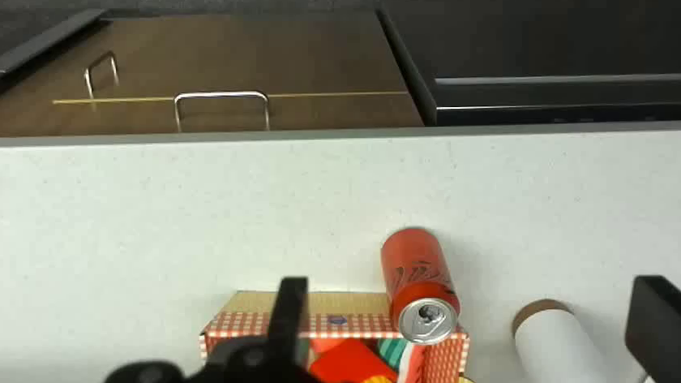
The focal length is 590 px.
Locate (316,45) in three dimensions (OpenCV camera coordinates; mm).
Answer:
(-40, -244, 1016)

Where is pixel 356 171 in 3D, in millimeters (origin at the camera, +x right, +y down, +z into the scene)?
(16, -19, 597)

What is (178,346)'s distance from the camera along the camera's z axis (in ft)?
2.268

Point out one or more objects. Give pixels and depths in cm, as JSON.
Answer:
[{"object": "red can", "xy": [418, 279], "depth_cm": 54.1}, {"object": "white tumbler", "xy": [566, 360], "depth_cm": 59.5}]

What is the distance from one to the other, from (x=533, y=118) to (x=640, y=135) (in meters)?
0.104

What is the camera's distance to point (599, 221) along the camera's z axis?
24.74 inches

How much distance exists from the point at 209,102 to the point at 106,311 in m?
0.271

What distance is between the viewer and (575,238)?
25.08 inches

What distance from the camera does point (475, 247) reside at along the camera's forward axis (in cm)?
64.0

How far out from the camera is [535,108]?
616 mm

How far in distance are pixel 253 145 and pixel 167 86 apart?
0.288 m

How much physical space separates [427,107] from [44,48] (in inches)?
25.05

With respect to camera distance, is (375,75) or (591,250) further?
(375,75)

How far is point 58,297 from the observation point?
657 millimetres

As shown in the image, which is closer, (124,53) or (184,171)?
(184,171)

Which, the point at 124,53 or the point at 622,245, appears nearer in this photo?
the point at 622,245

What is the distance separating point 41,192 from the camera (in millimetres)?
602

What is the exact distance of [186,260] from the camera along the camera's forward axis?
25.15 inches
